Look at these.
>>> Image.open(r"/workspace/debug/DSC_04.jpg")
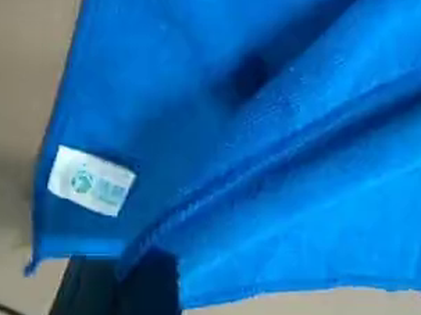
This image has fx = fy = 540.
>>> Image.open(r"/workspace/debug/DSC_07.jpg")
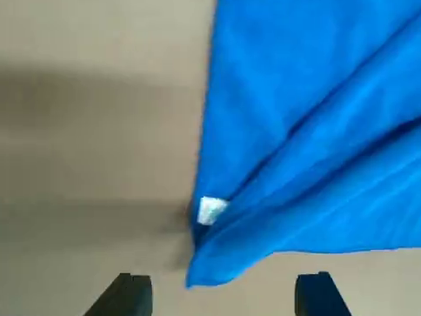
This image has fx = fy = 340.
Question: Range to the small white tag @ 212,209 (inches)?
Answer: 10.5 inches

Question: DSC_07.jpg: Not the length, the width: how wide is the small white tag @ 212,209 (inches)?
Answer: 0.8 inches

